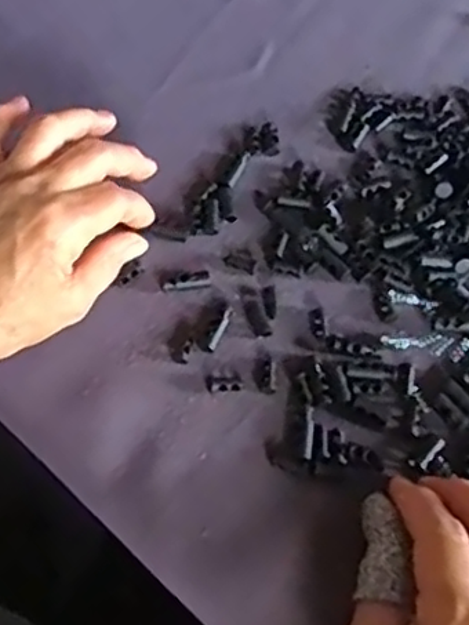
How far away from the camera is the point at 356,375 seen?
0.39 metres

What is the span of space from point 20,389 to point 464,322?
0.716ft

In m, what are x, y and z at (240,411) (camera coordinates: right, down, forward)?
(0.002, 0.045, 0.378)

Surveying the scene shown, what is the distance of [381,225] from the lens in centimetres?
41.9

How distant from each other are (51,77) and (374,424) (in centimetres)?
26.0

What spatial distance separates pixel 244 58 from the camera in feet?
1.52

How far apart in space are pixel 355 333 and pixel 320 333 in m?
0.02

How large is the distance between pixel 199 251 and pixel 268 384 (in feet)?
0.25

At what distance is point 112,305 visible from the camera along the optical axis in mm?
388

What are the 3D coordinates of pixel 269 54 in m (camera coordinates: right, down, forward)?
(0.021, -0.157, 0.466)

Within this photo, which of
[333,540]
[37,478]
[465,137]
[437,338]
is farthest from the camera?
[37,478]

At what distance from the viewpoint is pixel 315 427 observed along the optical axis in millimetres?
375

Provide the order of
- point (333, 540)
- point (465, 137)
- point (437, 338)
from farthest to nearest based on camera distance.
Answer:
point (465, 137)
point (437, 338)
point (333, 540)

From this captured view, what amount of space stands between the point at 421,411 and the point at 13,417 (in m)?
0.19

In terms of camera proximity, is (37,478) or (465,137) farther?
(37,478)

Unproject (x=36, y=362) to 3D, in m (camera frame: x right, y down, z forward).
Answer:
(-0.093, 0.023, 0.368)

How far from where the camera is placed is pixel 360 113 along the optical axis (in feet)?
1.48

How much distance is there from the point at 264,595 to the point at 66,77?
11.51 inches

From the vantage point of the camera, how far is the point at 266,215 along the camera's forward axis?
0.42m

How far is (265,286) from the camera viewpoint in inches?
15.98

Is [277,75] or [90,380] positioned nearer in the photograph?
[90,380]

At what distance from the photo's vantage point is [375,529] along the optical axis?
33.9 centimetres
